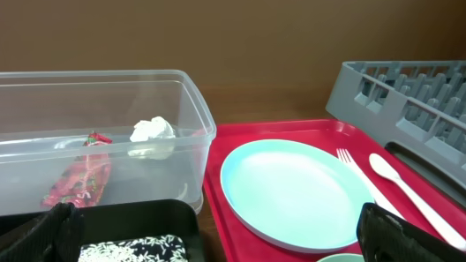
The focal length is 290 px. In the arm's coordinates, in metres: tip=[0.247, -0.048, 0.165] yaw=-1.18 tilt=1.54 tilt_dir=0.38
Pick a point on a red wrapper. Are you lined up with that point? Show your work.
Red wrapper: pixel (78, 187)
Going straight down, the gripper lands: below the image
Error right in the image ~ -0.116 m
Error up in the image ~ 0.126 m
Image right, in the arm's axes = (cos(yaw), sin(yaw)) = (cos(-1.18), sin(-1.18)) = (0.381, -0.925)
Image up, in the arm's axes = (-sin(yaw), cos(yaw)) = (0.925, 0.381)
Move = error right * image right + error up * image up = -0.116 * (0.381, -0.925) + 0.126 * (0.925, 0.381) = (0.072, 0.155) m
Goal = tip + move = (0.247, -0.048) + (0.072, 0.155) = (0.319, 0.107) m
Length of the move = sqrt(0.072**2 + 0.155**2) = 0.171 m
Lined up (within 0.02 m)? 0.171 >= 0.02, so no
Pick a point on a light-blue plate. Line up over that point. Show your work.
Light-blue plate: pixel (296, 194)
Going straight down, the gripper lands: below the image
Error right in the image ~ 0.111 m
Error up in the image ~ 0.200 m
Image right, in the arm's axes = (cos(yaw), sin(yaw)) = (cos(-1.18), sin(-1.18)) = (0.381, -0.925)
Image up, in the arm's axes = (-sin(yaw), cos(yaw)) = (0.925, 0.381)
Move = error right * image right + error up * image up = 0.111 * (0.381, -0.925) + 0.200 * (0.925, 0.381) = (0.227, -0.026) m
Goal = tip + move = (0.247, -0.048) + (0.227, -0.026) = (0.474, -0.074) m
Length of the move = sqrt(0.227**2 + (-0.026)**2) = 0.228 m
Lined up before moving (within 0.02 m)? 0.228 >= 0.02, so no
